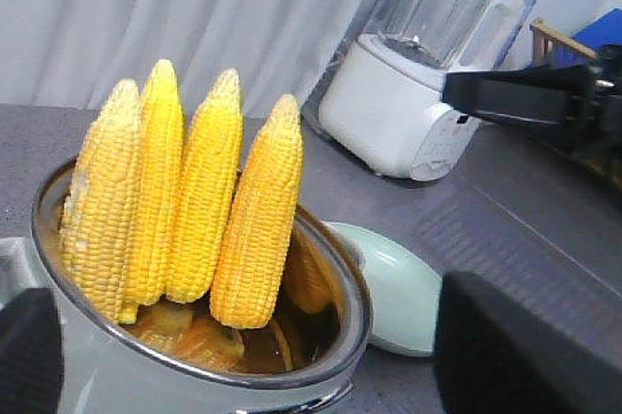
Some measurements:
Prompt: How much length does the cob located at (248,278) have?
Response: roughly 0.181 m

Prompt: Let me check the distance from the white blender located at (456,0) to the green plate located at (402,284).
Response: roughly 0.463 m

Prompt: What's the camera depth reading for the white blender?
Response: roughly 0.991 m

